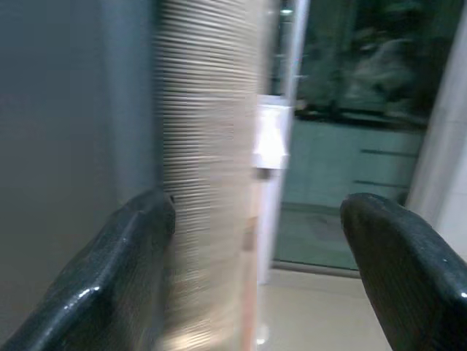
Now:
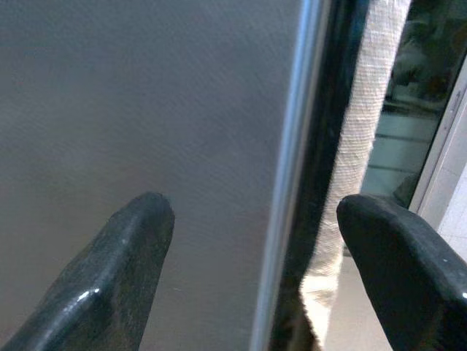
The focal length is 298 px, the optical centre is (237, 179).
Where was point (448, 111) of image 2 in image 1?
[431, 126]
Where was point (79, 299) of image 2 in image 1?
on the gripper
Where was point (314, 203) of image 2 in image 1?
hidden
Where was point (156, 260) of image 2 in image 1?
on the gripper
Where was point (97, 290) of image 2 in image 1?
on the gripper
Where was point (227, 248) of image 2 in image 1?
hidden
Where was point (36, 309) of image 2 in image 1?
on the gripper
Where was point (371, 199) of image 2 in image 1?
on the gripper
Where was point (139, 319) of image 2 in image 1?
on the gripper
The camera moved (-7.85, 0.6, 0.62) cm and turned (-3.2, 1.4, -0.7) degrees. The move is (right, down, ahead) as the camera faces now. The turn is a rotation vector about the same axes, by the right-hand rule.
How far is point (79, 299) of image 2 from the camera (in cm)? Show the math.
Match in image 1: it moves with the camera, so can't triangulate
Depth ≈ 5.5 cm
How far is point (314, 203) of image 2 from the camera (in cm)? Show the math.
Match in image 1: hidden, so can't triangulate
Depth ≈ 12.9 cm
